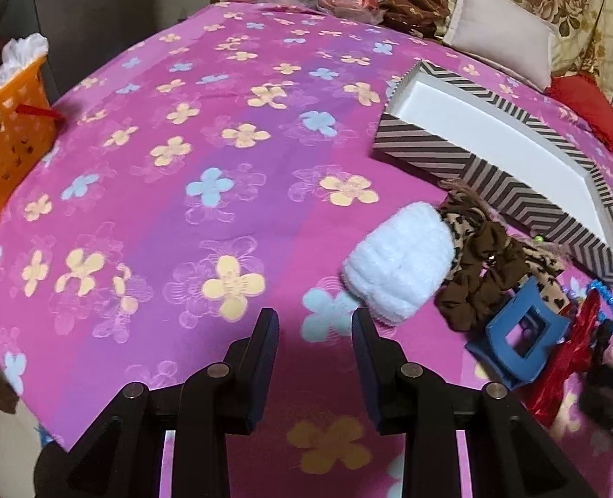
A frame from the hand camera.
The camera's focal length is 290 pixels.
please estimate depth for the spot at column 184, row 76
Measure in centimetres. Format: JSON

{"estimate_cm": 32.6}

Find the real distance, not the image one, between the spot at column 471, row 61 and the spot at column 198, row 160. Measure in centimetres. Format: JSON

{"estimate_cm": 64.0}

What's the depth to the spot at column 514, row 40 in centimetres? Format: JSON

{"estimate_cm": 54.2}

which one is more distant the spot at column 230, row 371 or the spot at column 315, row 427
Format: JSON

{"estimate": "spot at column 315, row 427"}

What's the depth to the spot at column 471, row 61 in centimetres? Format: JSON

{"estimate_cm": 47.5}

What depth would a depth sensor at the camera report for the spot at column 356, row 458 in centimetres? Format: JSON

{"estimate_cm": 12.3}

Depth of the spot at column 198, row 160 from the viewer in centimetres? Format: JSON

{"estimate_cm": 23.0}

